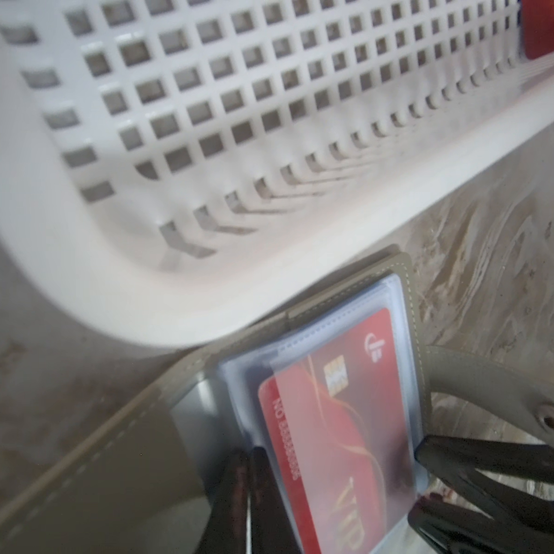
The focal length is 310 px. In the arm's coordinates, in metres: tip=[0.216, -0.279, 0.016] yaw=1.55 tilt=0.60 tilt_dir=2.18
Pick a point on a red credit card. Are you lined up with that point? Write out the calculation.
Red credit card: pixel (331, 402)
Going straight down, the gripper lands at: (244, 459)
Gap right in the picture ≈ 0.027 m
Gap up in the picture ≈ 0.016 m
Picture right, in the arm's axes = (cos(yaw), sin(yaw)) = (cos(1.55), sin(1.55)) = (0.021, 1.000)
Picture up, in the arm's axes = (-sin(yaw), cos(yaw)) = (-1.000, 0.021)
Move = gap right · picture right + gap up · picture up = 0.027 · (0.021, 1.000) + 0.016 · (-1.000, 0.021) = (-0.015, 0.027) m
New position = tip + move = (0.216, -0.279) + (-0.015, 0.027) = (0.201, -0.252) m
Distance to move = √((-0.015)² + 0.027²) = 0.031 m
Lined up (within 0.02 m)? 0.031 ≥ 0.02, so no
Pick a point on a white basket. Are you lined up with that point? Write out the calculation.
White basket: pixel (183, 151)
Going straight down, the gripper lands at: (244, 459)
Gap right in the picture ≈ -0.018 m
Gap up in the picture ≈ 0.084 m
Picture right, in the arm's axes = (cos(yaw), sin(yaw)) = (cos(1.55), sin(1.55)) = (0.021, 1.000)
Picture up, in the arm's axes = (-sin(yaw), cos(yaw)) = (-1.000, 0.021)
Move = gap right · picture right + gap up · picture up = -0.018 · (0.021, 1.000) + 0.084 · (-1.000, 0.021) = (-0.084, -0.016) m
New position = tip + move = (0.216, -0.279) + (-0.084, -0.016) = (0.132, -0.295) m
Distance to move = √((-0.084)² + (-0.016)²) = 0.086 m
Lined up (within 0.02 m)? 0.086 ≥ 0.02, so no
